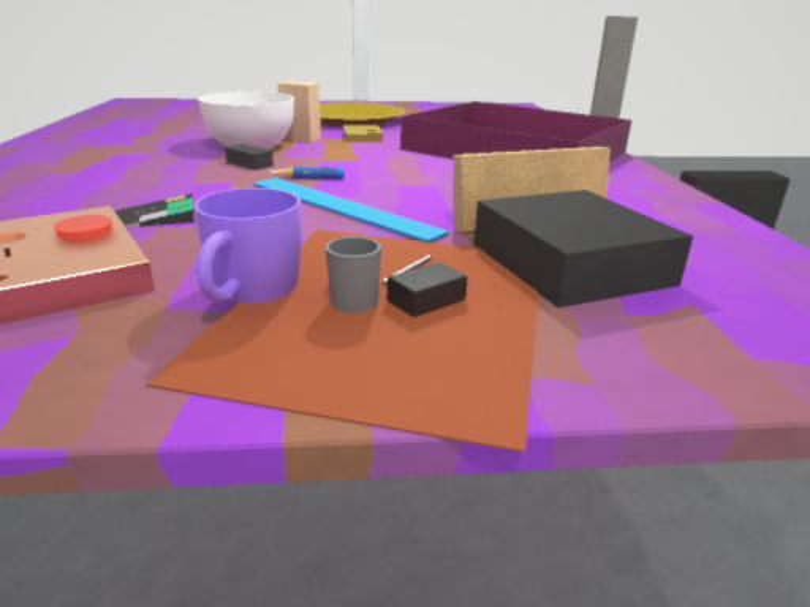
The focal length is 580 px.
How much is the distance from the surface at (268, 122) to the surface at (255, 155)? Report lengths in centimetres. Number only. 8.9
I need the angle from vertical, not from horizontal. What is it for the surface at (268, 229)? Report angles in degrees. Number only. 1
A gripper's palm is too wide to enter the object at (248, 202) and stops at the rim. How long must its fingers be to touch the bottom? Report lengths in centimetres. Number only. 6.6
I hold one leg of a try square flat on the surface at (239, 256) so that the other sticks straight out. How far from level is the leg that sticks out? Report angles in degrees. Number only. 4
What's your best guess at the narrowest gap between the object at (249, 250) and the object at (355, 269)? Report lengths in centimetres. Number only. 2.7
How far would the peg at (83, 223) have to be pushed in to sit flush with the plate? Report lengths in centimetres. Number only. 0.7
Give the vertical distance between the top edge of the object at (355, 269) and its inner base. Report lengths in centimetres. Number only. 4.0
